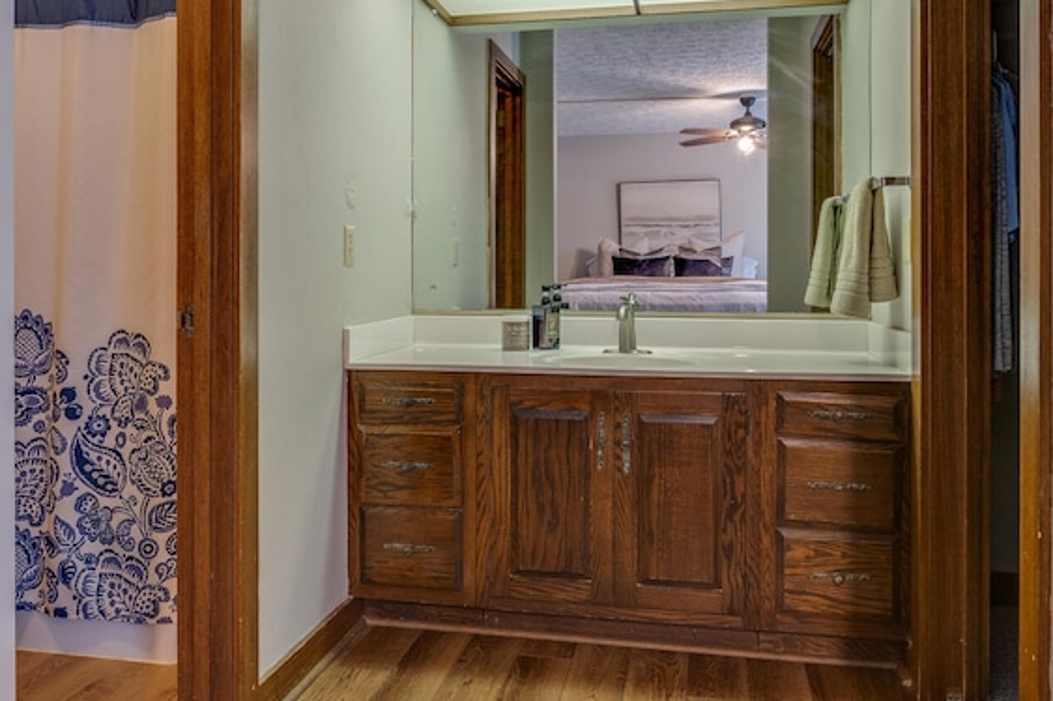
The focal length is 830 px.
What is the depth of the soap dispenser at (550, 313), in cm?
283.0
